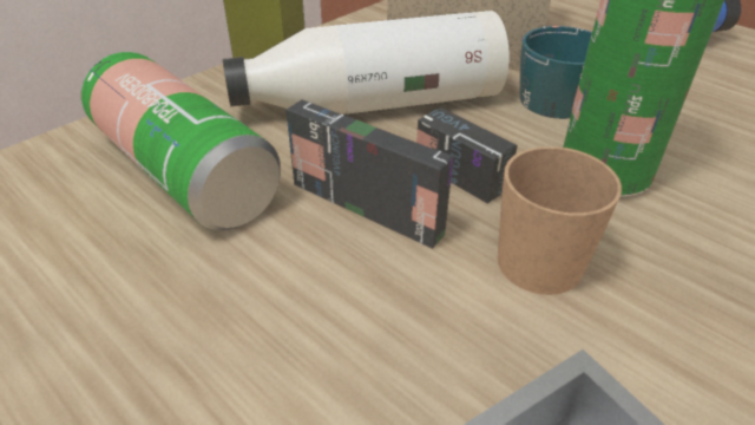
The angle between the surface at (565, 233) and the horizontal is 86 degrees.
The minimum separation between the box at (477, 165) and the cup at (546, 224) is 2.5 cm.
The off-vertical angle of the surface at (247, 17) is 0 degrees.
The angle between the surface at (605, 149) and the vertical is 0 degrees.
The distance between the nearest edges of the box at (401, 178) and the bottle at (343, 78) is 4.5 cm.
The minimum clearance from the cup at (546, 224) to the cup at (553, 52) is 11.2 cm.
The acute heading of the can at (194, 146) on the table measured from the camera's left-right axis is 47 degrees.
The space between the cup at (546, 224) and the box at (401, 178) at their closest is 2.4 cm.
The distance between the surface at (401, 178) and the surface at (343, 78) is 10.6 cm.
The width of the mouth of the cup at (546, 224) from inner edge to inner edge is 4.6 cm.
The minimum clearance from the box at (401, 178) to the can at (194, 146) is 1.2 cm.
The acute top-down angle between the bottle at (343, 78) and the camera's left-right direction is 14 degrees.
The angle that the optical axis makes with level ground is 40 degrees.
